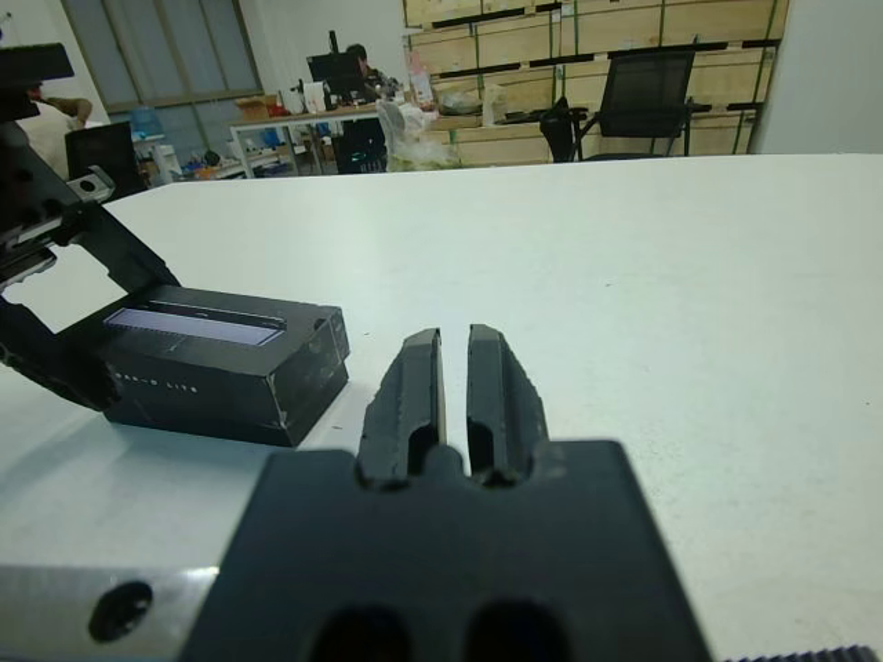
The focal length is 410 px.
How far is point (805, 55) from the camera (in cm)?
172.9
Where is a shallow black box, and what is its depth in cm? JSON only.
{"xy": [213, 364], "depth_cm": 15.1}
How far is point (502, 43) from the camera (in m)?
2.523
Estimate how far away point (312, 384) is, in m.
0.170
